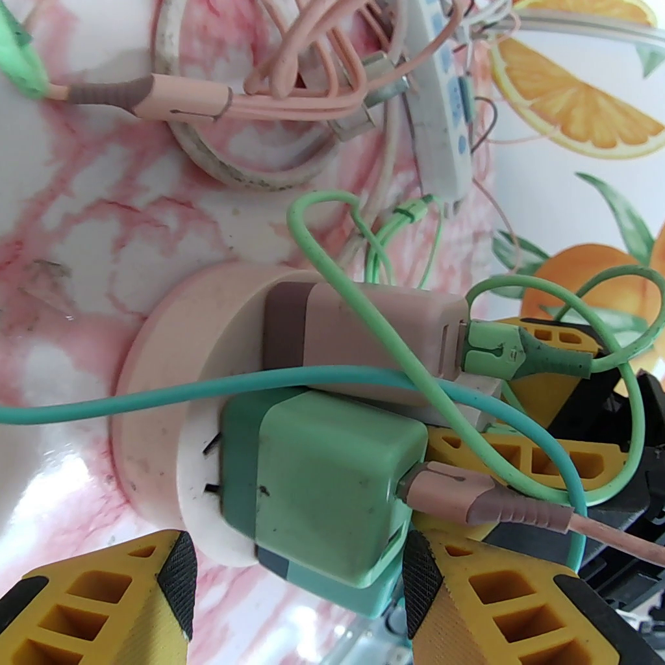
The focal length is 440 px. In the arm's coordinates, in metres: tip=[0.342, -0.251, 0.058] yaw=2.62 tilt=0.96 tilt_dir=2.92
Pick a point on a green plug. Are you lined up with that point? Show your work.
Green plug: at (316, 494)
Where the gripper would land, going straight down: (192, 497)
Gap right in the image: about 0.008 m
Gap up in the image: about 0.010 m
Image right, in the arm's axes = (cos(yaw), sin(yaw)) = (cos(2.62), sin(2.62)) = (-0.867, 0.498)
Image up, in the arm's axes = (-sin(yaw), cos(yaw)) = (-0.498, -0.867)
Move = gap right * image right + gap up * image up = 0.008 * (-0.867, 0.498) + 0.010 * (-0.498, -0.867) = (-0.012, -0.005) m
New position = tip + move = (0.342, -0.251) + (-0.012, -0.005) = (0.330, -0.256) m
Distance to move = sqrt((-0.012)^2 + (-0.005)^2) = 0.013 m
Lined up (within 0.02 m)? 0.013 < 0.02, so yes
